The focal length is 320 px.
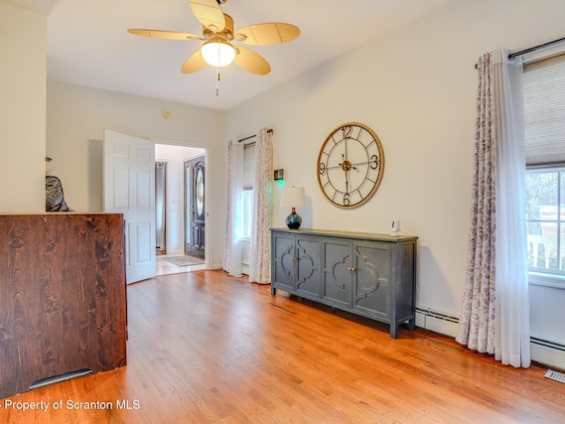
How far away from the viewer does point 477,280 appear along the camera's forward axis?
243cm

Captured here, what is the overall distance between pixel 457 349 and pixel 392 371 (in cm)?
71

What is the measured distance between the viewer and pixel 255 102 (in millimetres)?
5026

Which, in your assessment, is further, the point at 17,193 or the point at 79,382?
the point at 17,193

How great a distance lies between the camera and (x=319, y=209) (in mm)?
3983

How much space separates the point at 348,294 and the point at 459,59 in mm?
2283

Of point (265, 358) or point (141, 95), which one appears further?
point (141, 95)

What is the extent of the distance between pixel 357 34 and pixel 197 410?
343 cm

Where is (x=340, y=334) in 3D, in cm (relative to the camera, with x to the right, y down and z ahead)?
(51, 108, 283)

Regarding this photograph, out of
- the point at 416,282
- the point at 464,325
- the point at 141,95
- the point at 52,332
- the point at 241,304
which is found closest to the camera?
the point at 52,332

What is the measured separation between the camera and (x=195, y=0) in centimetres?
196

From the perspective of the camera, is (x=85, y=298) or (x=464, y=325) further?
(x=464, y=325)

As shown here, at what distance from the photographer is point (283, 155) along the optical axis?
452cm

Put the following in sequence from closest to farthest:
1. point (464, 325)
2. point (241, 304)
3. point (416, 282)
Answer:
point (464, 325), point (416, 282), point (241, 304)

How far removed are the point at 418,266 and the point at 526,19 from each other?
2063 mm

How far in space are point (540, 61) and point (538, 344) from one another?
1995 millimetres

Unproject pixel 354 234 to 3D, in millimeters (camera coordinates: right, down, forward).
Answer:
(706, 222, 3124)

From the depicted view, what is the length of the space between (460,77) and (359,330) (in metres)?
2.34

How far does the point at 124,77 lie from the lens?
4.22 meters

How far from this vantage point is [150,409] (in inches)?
69.6

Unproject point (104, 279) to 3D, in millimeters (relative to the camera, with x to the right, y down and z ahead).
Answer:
(-1211, 460, 2182)

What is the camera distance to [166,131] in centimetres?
522

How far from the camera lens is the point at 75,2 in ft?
8.77
